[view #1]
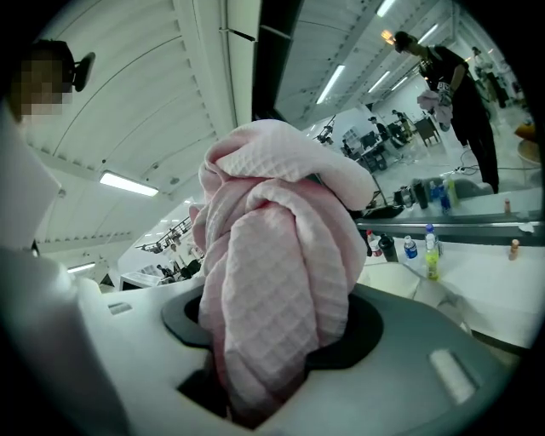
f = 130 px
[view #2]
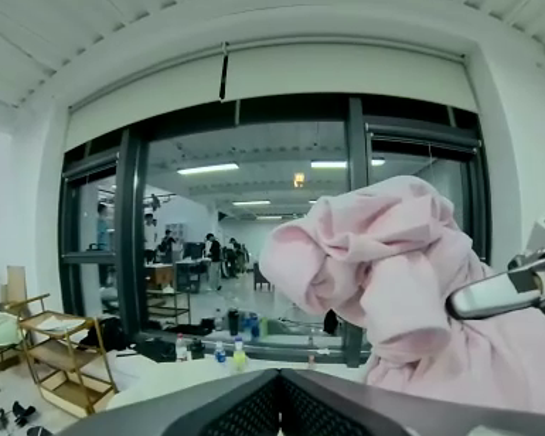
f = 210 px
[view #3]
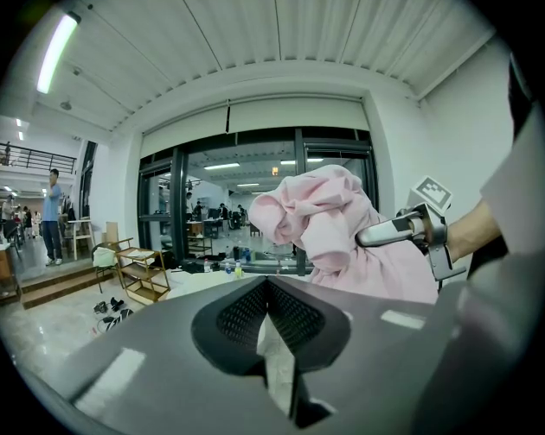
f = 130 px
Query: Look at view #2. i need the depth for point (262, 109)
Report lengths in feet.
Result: Estimated at 5.4 feet.
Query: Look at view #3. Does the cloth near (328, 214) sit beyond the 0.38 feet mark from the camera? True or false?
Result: True.
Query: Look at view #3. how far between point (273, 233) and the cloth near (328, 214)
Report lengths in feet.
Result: My estimate is 0.3 feet.
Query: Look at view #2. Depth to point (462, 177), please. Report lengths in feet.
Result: It's 4.1 feet away.
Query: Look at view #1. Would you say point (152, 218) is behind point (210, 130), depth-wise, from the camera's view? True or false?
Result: True.
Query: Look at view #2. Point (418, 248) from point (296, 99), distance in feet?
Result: They're about 5.7 feet apart.
